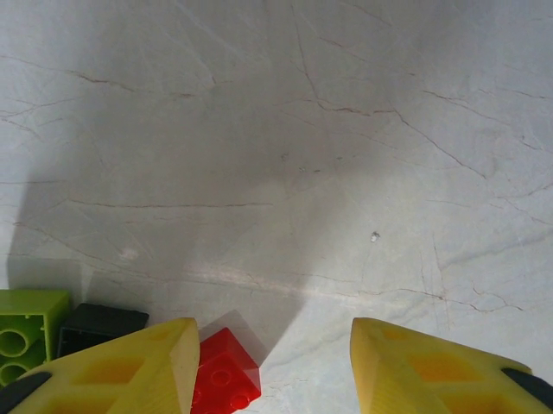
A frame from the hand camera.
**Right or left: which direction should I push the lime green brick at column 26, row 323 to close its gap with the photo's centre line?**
right

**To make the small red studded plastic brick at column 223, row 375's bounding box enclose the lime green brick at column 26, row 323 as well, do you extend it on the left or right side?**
left

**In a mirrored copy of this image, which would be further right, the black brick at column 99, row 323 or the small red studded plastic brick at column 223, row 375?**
the black brick

